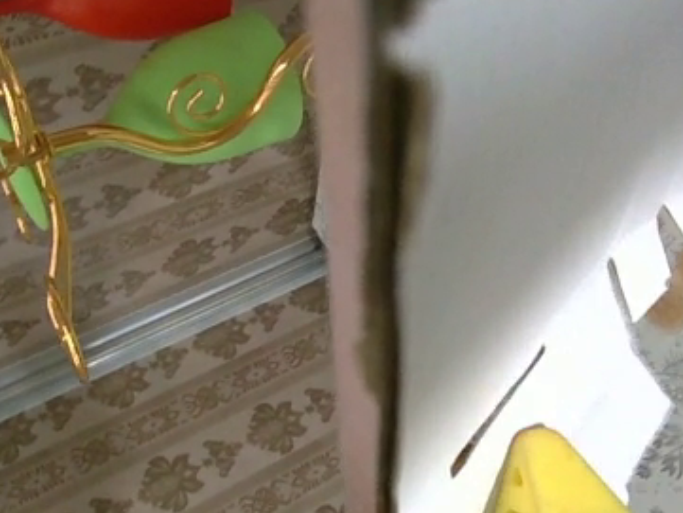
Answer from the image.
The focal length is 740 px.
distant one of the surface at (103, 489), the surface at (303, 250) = surface at (303, 250)
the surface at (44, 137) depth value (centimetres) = 36.7
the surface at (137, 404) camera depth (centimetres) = 85.2
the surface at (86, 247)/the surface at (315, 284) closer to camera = surface at (86, 247)
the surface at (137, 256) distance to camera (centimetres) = 80.9
